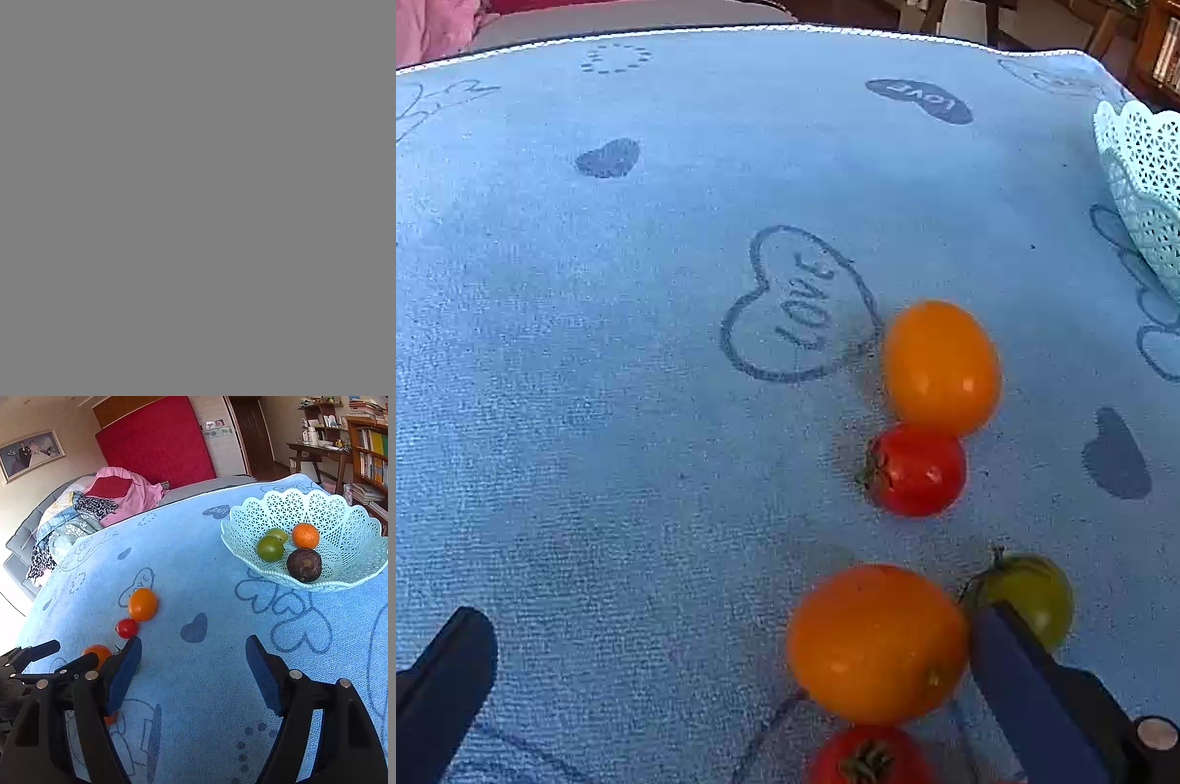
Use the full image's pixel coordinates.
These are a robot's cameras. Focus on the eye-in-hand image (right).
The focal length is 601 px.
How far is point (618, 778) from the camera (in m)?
0.120
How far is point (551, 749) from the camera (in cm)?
12.2
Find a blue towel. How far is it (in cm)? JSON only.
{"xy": [506, 381], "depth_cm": 18.0}
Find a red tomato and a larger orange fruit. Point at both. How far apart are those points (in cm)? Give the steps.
Red tomato: pixel (915, 470), depth ≈ 15.2 cm
Larger orange fruit: pixel (876, 642), depth ≈ 10.9 cm
Offset across the image ≈ 3.7 cm
Depth offset = 15.2 − 10.9 = 4.3 cm
Straight-line distance = √(offset across the image² + depth offset²) = √(3.7² + 4.3²) = 5.7 cm
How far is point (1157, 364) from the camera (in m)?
0.207
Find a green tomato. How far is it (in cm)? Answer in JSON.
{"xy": [1029, 593], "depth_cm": 12.6}
